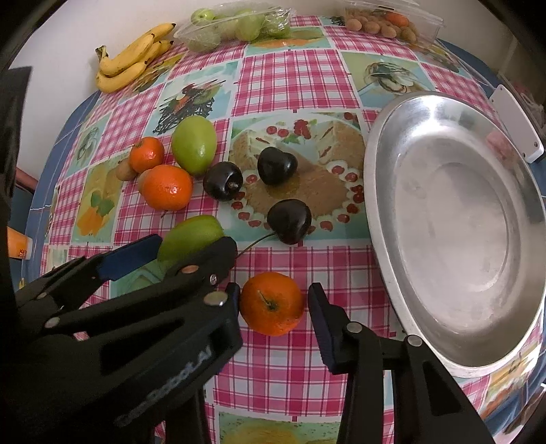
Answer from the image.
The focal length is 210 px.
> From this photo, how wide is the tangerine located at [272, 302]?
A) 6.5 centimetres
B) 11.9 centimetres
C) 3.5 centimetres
C
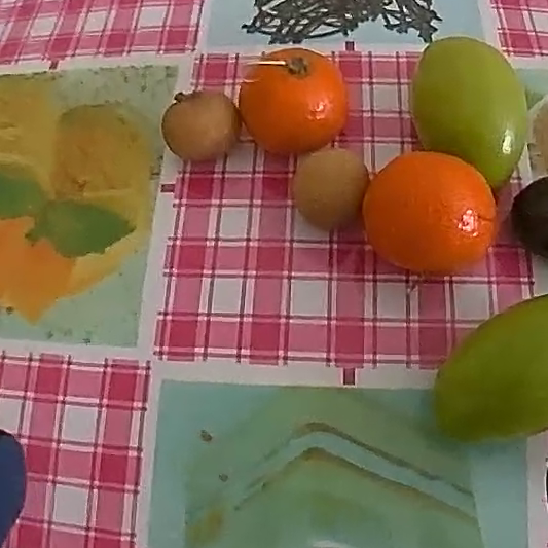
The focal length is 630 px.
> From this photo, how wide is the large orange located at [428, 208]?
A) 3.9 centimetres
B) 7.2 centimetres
A
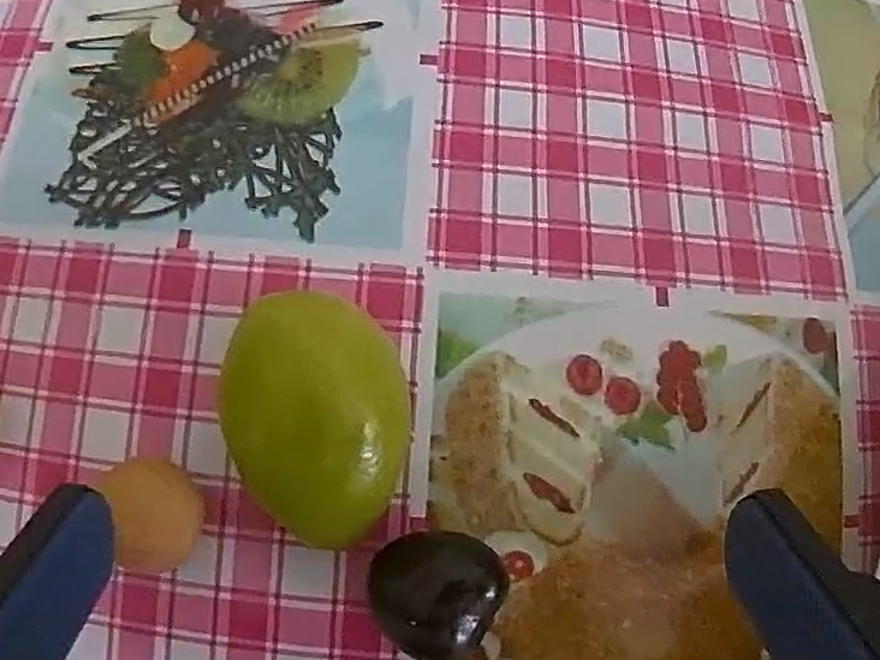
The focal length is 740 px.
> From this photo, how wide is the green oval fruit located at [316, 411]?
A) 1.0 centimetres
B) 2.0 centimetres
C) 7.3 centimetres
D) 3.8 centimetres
D
